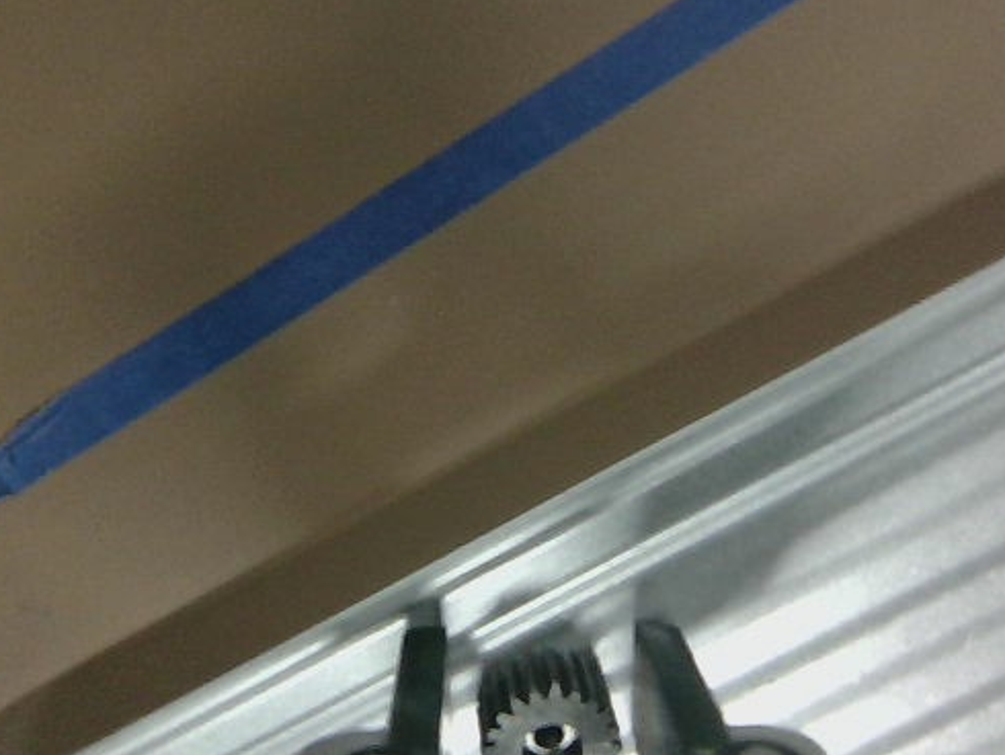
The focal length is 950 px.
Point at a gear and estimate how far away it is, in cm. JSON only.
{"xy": [550, 735], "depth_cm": 14.6}
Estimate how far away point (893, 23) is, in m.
0.15
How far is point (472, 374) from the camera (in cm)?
15.4
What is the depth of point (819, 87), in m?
0.15
